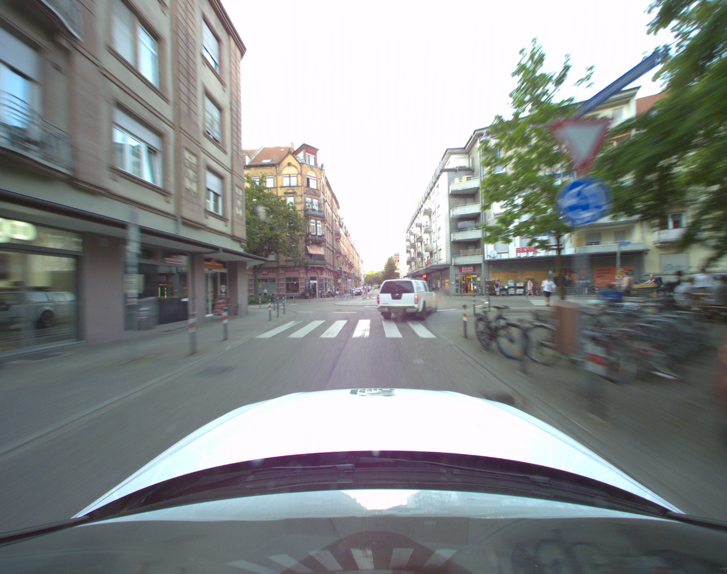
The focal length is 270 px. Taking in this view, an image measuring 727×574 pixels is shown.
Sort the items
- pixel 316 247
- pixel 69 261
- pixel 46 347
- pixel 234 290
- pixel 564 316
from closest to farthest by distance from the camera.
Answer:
pixel 46 347, pixel 69 261, pixel 564 316, pixel 234 290, pixel 316 247

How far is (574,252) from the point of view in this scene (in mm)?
25764

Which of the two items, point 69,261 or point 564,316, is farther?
point 564,316

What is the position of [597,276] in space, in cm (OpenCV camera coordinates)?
(2100, -77, 2495)

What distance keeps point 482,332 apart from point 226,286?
13286 millimetres

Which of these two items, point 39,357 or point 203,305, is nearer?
point 39,357

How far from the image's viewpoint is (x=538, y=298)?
72.2 feet

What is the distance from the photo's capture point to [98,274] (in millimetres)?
7368

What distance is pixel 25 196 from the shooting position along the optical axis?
4.93 m

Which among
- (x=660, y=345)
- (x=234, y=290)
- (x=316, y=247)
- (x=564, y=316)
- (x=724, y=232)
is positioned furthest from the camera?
(x=316, y=247)

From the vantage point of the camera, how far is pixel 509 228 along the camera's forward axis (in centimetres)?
1071

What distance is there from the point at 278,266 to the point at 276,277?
59.4 inches

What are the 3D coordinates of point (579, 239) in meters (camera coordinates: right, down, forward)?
(19.86, -4.29, 25.56)

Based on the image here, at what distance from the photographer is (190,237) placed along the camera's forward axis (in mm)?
11312

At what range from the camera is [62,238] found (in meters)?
7.04

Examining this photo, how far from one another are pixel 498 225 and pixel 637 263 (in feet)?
76.8

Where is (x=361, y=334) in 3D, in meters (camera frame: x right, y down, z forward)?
(-0.22, 1.50, 8.41)

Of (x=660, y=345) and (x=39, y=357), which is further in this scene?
(x=39, y=357)

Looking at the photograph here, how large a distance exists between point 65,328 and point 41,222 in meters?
2.75

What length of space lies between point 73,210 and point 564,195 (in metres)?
8.97

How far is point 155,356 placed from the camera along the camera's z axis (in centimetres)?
590

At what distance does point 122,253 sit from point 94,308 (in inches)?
68.2

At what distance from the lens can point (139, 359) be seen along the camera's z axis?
18.8 ft
